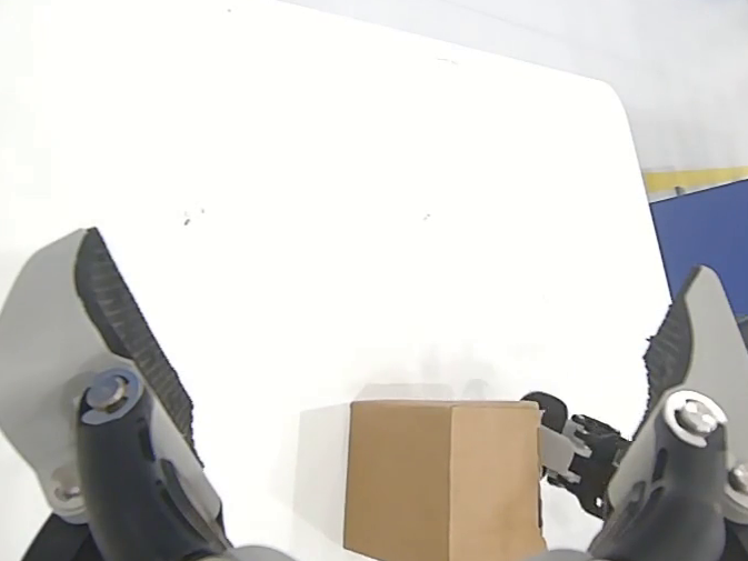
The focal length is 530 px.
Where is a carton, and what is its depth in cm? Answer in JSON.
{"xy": [444, 489], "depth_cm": 25.9}
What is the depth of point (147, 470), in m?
0.067
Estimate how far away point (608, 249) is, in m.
0.592
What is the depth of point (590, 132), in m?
0.613
